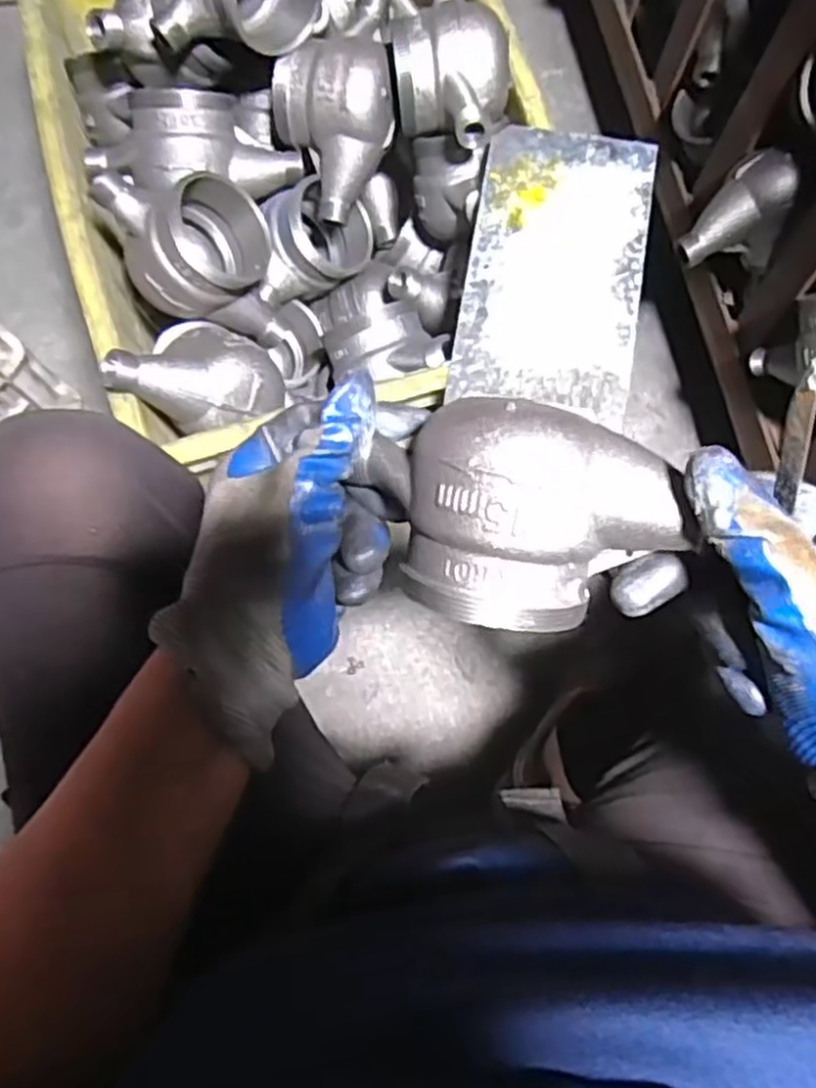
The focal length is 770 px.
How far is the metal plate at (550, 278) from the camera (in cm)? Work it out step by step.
Opposite edges: (579, 134), (535, 402)
True span ≈ 19.1 cm
Apparent span = sqrt((579 - 535)^2 + (402 - 134)^2) = 272 px
Depth = focal length * true span / apparent span = 770 * 19.1 / 272 = 54.1 cm
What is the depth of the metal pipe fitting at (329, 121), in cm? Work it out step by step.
Opposite edges: (323, 38), (343, 224)
True span ≈ 14.3 cm
Apparent span = sqrt((343 - 323)^2 + (224 - 38)^2) = 187 px
Depth = focal length * true span / apparent span = 770 * 14.3 / 187 = 58.9 cm
